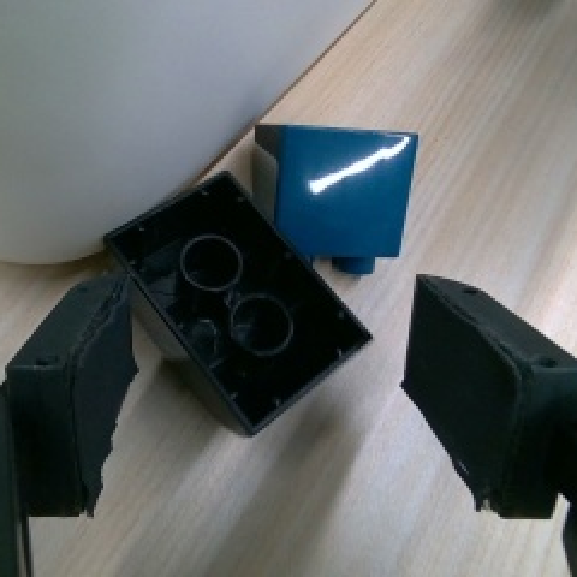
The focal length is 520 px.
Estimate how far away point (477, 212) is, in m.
0.150
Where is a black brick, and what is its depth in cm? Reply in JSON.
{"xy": [241, 316], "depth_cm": 9.0}
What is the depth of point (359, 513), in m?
0.111
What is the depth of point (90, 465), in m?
0.071
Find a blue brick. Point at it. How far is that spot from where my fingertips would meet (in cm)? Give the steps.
Where the fingertips would meet: at (272, 323), depth ≈ 11.4 cm
Blue brick: at (342, 195), depth ≈ 11.8 cm
Forward = object depth - fingertip depth = 11.8 - 11.4 = 0.4 cm
Right of the fingertips ≈ 1.6 cm
Down from the fingertips ≈ -2.8 cm
Distance = √(forward² + right² + down²) = √(0.4² + 1.6² + (-2.8)²) = 3.2 cm
